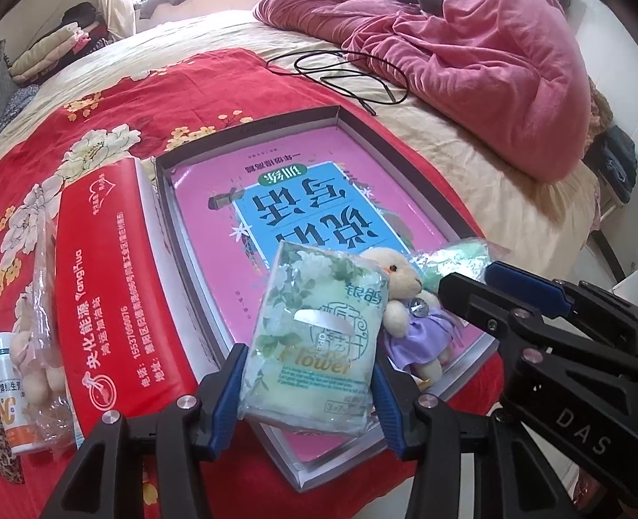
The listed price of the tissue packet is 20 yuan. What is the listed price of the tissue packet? The listed price of the tissue packet is 20 yuan.
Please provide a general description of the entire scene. A bed is covered with a pale sheet and a red floral cloth, with a bunched pink blanket and a black cable farther back. On the red cloth lie a framed pink item with a blue panel, a red and white printed item, a green packet and a plush toy in a purple outfit. Black and blue gripper parts extend into the foreground.
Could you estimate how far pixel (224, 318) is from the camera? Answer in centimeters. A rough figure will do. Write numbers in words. Eighteen centimetres
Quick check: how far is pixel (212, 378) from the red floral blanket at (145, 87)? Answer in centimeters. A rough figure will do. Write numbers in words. Fifty-six centimetres
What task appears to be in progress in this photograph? The gripper appears to be reaching for the green tissue packet lying on top of the framed item.
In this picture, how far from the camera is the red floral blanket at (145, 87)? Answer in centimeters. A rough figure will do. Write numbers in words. Thirty-six centimetres
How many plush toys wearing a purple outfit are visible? There is one plush toy wearing a purple outfit.
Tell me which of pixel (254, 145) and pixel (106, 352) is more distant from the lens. Pixel (254, 145)
